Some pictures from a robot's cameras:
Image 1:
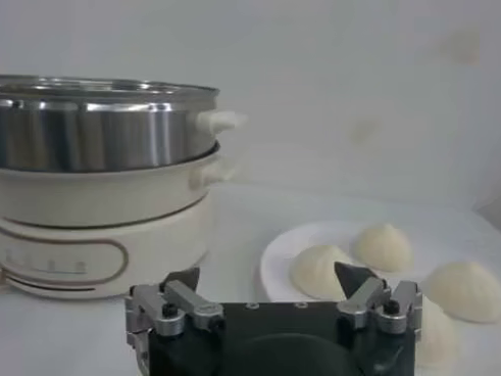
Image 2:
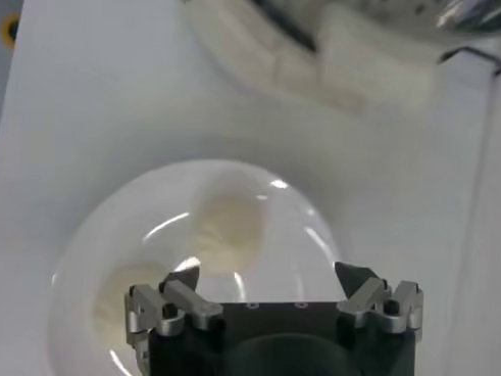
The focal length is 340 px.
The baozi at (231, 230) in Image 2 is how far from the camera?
Approximately 373 mm
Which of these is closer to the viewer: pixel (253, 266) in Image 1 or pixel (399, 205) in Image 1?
Pixel (253, 266) in Image 1
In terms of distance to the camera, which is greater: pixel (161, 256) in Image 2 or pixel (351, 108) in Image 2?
Pixel (351, 108) in Image 2
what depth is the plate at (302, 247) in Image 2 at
Approximately 391 mm
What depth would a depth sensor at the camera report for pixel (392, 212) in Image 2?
Approximately 444 mm
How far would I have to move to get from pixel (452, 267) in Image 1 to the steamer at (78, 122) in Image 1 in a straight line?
Approximately 430 mm
